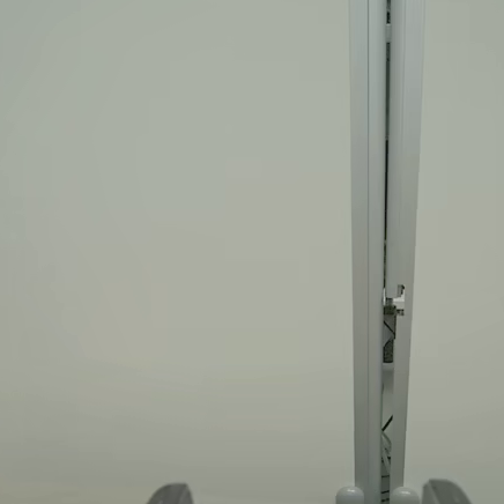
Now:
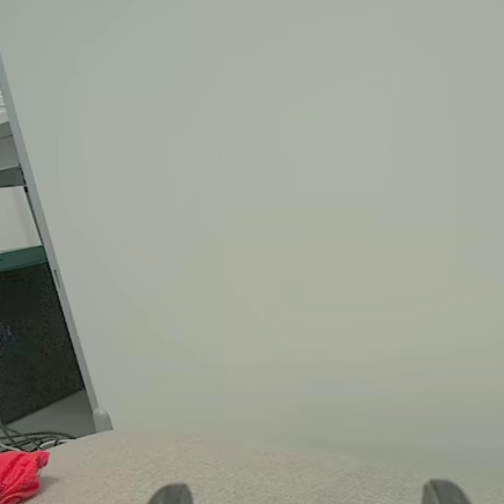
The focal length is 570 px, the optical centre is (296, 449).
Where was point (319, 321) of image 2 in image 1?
[39, 353]
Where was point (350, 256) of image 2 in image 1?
[62, 291]
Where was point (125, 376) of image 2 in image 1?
out of view
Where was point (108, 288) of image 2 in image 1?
out of view
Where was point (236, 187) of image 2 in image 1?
out of view
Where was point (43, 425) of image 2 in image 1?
out of view
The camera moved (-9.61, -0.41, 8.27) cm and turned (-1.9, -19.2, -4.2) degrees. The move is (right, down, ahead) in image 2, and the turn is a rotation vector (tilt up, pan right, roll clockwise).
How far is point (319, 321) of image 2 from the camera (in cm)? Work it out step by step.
In image 1: (39, 353)
Lens distortion: small
Without the rotation = (39, 353) rotated by (1.9, 19.2, 4.2) degrees = (252, 332)
Shift in x = 252 - 319 = -67 px
Pixels from centre = 252 - 296 = -44 px
Depth = (focal length · move right - pixels from centre · move ahead) / shift = (570 · (-9.61) - (-44) · 8.27) / (-67) = (-5477.7 - (-363.88)) / (-67) = -5113.82 / (-67) = 76.3 cm
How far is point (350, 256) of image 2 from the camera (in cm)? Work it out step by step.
In image 1: (62, 291)
Lens distortion: small
Without the rotation = (62, 291) rotated by (1.9, 19.2, 4.2) degrees = (275, 273)
Shift in x = 275 - 350 = -75 px
Pixels from centre = 275 - 296 = -21 px
Depth = (focal length · move right - pixels from centre · move ahead) / shift = (570 · (-9.61) - (-21) · 8.27) / (-75) = (-5477.7 - (-173.67)) / (-75) = -5304.03 / (-75) = 70.7 cm
